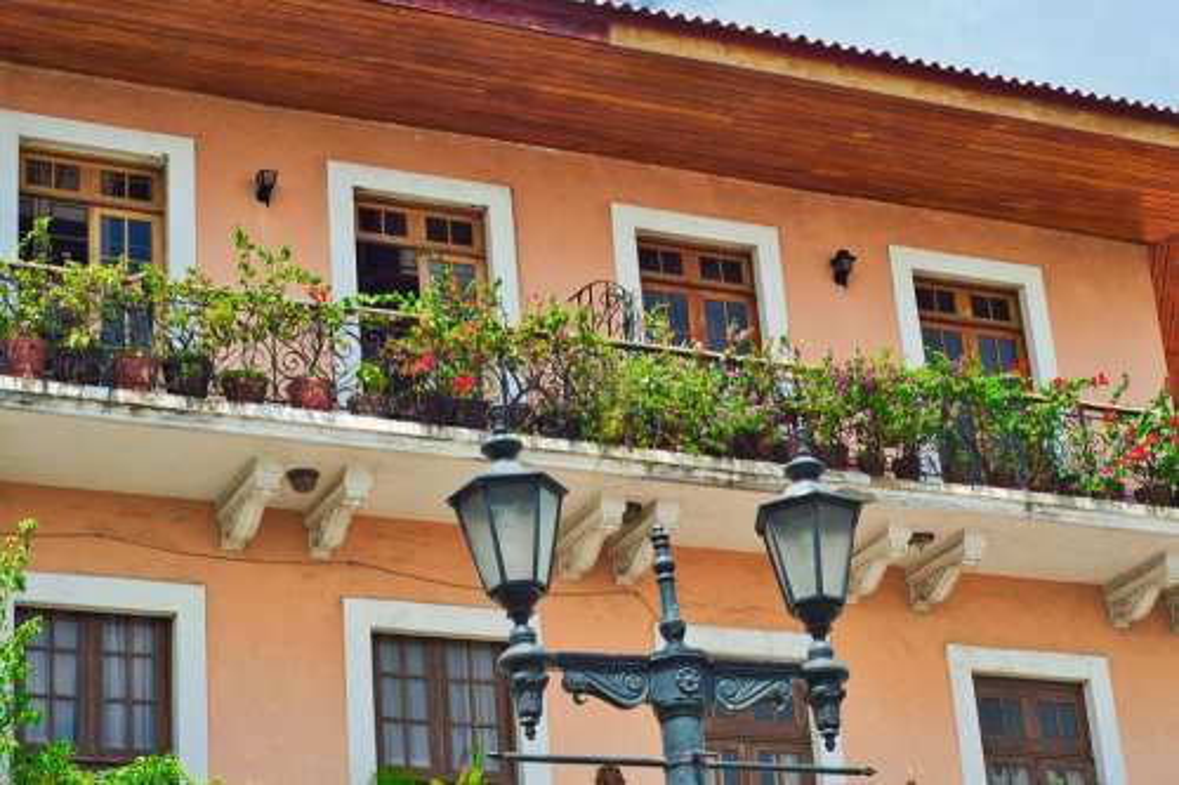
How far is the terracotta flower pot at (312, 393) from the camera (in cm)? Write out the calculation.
Endpoints: (286, 393), (332, 393)
Actual size ≈ 28.4 cm
Apparent size = 332 - 286 = 46 px
Focal length ≈ 2460 px
Distance from the camera = focal length × actual size / apparent size = 2460 × 28.4 / 46 = 1518.8 cm
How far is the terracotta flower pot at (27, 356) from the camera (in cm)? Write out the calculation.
Endpoints: (25, 334), (25, 378)
Actual size ≈ 25.5 cm
Apparent size = 378 - 334 = 44 px
Distance from the camera = focal length × actual size / apparent size = 2460 × 25.5 / 44 = 1425.7 cm
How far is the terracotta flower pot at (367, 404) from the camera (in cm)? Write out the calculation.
Endpoints: (349, 403), (389, 407)
Actual size ≈ 25.5 cm
Apparent size = √((389 - 349)² + (407 - 403)²) = 40 px
Distance from the camera = focal length × actual size / apparent size = 2460 × 25.5 / 40 = 1568.2 cm
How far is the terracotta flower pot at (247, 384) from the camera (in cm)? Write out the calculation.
Endpoints: (221, 386), (268, 386)
Actual size ≈ 28.7 cm
Apparent size = 268 - 221 = 47 px
Distance from the camera = focal length × actual size / apparent size = 2460 × 28.7 / 47 = 1502.2 cm
